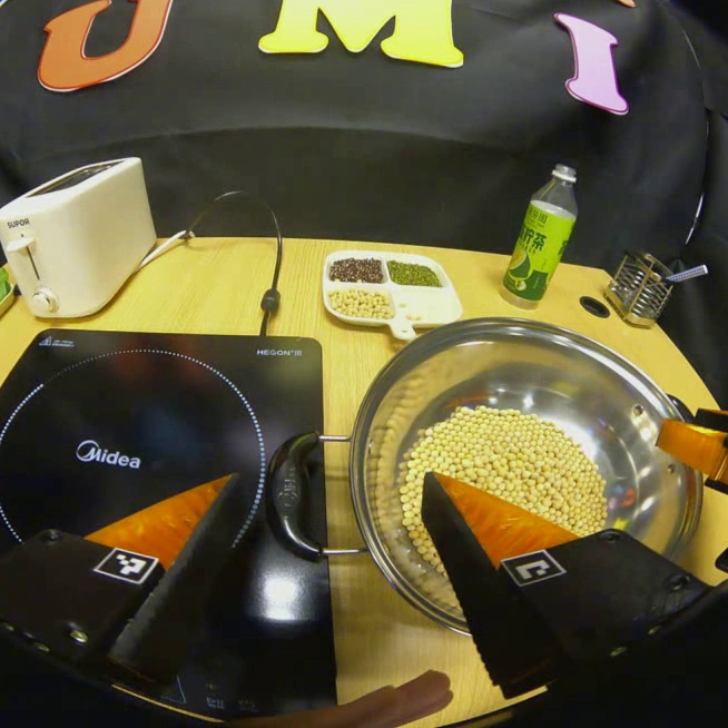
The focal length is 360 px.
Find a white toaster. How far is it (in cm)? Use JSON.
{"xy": [77, 225], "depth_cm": 26.2}
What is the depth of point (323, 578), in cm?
13.2
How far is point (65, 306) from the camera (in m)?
0.29
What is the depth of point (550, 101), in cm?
41.2
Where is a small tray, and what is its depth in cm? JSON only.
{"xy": [423, 303], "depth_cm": 36.8}
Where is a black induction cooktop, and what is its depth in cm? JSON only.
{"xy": [131, 414], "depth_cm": 19.2}
